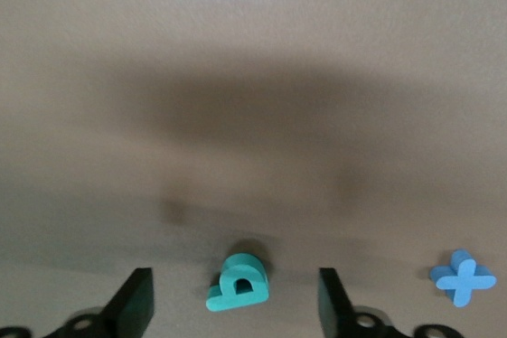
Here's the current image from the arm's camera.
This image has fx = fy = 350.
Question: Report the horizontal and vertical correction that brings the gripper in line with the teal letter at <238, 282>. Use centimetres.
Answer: Right: 0.1 cm / down: 0.5 cm

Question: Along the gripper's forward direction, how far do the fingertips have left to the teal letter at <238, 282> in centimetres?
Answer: 0.9 cm

